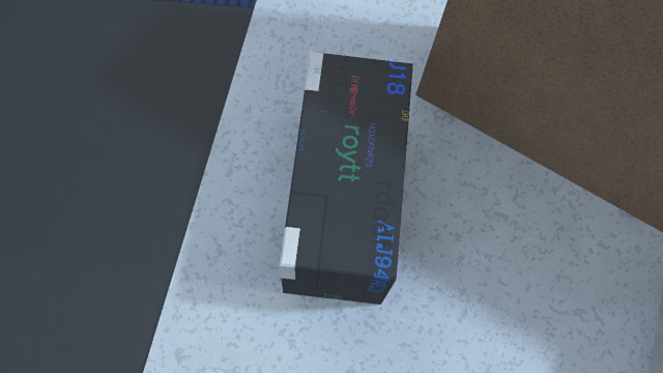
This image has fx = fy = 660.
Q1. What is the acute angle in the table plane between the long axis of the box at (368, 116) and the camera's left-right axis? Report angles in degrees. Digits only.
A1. 84

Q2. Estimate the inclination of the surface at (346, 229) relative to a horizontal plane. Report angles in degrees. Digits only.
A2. 0

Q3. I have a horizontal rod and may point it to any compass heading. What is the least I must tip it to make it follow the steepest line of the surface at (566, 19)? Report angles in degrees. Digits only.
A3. 90

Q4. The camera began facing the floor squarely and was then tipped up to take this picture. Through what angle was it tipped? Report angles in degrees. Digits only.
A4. 21

